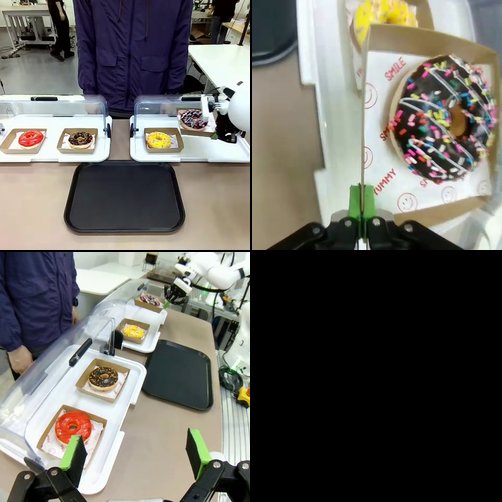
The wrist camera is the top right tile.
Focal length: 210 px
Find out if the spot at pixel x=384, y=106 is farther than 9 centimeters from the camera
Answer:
Yep.
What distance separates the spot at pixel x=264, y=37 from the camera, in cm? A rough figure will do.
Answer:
20 centimeters.
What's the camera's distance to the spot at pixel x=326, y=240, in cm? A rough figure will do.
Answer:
9 centimeters.
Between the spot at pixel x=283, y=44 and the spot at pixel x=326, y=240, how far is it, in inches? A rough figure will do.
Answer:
8 inches.
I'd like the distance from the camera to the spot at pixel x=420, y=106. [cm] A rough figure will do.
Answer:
15 centimeters.
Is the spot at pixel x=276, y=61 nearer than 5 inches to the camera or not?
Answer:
Nope.
